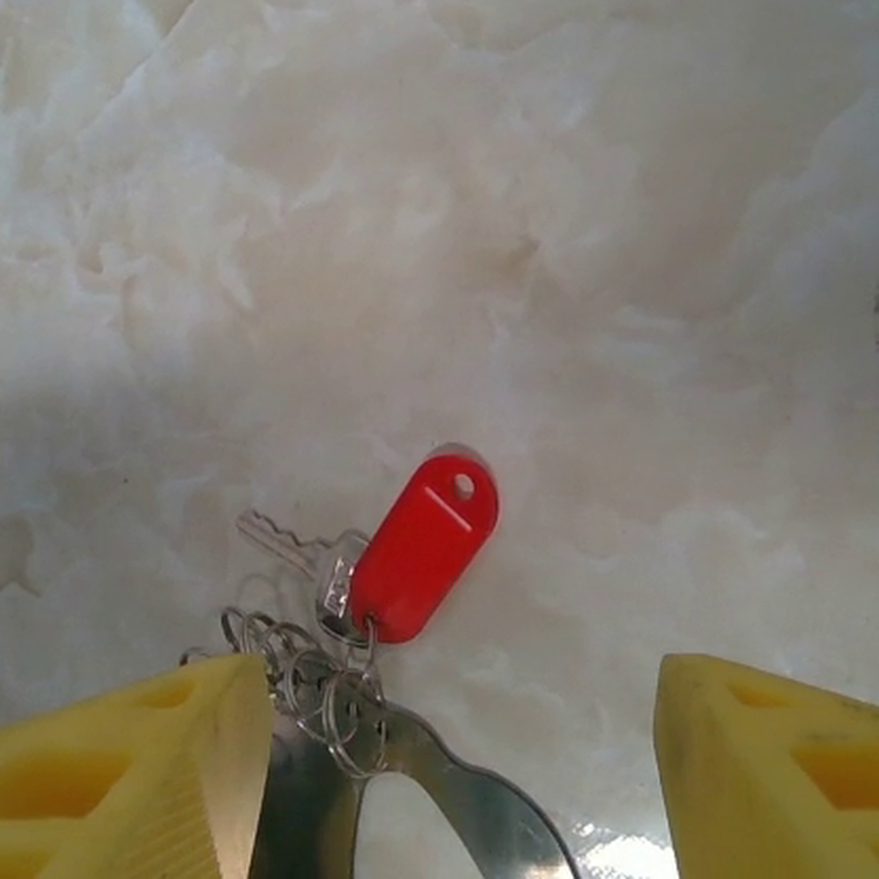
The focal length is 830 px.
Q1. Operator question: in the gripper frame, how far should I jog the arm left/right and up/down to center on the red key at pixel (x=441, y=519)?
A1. Left: 0.2 inches and down: 1.4 inches.

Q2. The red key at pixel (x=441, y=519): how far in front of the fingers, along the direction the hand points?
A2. Approximately 3.3 inches.

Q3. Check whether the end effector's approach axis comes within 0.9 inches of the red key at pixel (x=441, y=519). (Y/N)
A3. N.

